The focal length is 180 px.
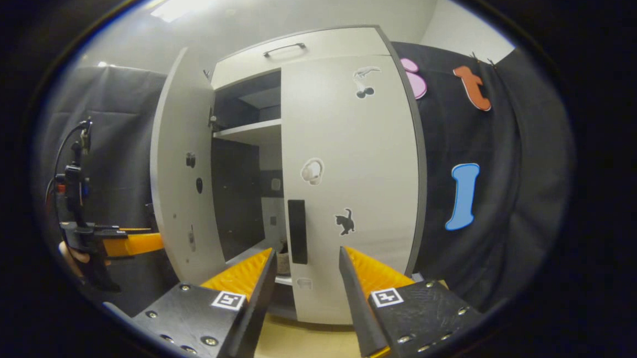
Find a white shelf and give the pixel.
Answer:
(246, 131)

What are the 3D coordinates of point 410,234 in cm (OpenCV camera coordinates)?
(16.6, 11.2, 27.6)

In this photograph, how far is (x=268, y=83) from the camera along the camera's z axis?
43.1 centimetres

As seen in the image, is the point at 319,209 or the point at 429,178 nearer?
the point at 319,209

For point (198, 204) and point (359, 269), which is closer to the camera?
point (359, 269)

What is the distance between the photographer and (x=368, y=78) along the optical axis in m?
0.28

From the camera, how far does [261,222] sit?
669 millimetres

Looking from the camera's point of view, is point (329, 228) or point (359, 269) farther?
point (329, 228)

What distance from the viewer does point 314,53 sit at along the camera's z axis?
0.33 m

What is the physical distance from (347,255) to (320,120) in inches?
10.12

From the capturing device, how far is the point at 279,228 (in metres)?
0.68

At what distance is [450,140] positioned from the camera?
1.665ft

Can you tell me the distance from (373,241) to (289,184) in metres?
0.19

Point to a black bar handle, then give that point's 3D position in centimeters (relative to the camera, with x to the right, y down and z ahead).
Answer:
(297, 231), at (-3.6, 10.8, 30.8)

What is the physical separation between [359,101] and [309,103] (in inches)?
3.66

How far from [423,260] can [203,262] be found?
79.3 centimetres

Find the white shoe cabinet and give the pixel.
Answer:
[349, 156]

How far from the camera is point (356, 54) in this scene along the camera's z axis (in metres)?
0.31

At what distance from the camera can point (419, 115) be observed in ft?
0.89

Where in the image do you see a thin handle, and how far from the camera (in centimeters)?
(284, 48), 34.8 centimeters

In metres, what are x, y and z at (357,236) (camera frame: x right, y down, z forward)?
(0.070, 0.114, 0.293)
